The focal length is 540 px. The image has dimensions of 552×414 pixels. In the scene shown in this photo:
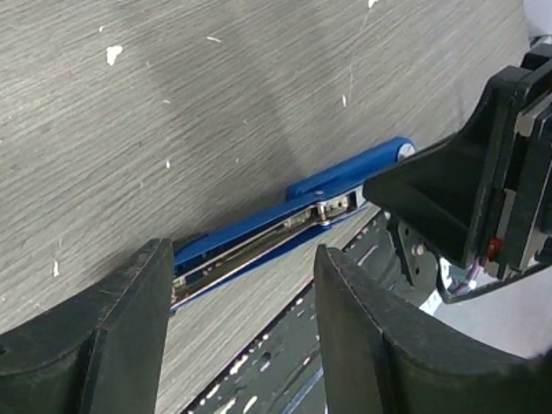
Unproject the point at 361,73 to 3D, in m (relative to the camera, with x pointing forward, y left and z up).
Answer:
(0.403, -0.063, 0.100)

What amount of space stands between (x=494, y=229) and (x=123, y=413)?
0.701 feet

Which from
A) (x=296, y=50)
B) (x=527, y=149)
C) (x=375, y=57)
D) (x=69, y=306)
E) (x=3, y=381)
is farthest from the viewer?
(x=375, y=57)

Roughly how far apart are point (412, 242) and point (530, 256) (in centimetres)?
19.9

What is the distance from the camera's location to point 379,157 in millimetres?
413

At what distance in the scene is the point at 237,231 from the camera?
0.980 ft

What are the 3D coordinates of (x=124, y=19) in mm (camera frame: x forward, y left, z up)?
(260, 75, 92)

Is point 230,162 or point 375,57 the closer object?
point 230,162

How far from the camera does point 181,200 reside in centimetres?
29.4

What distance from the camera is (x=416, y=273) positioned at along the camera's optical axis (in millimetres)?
474

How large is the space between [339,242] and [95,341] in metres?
0.330

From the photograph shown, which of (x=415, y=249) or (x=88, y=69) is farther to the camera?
(x=415, y=249)

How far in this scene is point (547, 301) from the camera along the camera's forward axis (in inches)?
29.04

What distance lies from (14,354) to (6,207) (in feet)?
0.588

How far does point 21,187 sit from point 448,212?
0.205 m

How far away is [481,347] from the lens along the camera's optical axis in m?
0.081

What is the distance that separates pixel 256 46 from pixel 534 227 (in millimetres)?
185

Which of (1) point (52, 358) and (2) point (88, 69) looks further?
(2) point (88, 69)

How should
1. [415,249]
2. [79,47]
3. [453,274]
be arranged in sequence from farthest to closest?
[453,274] > [415,249] > [79,47]

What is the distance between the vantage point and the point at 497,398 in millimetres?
48

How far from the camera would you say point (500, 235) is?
10.12 inches

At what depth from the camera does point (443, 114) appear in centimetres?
49.9

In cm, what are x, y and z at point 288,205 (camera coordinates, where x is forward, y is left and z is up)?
(32.9, -0.7, 0.1)
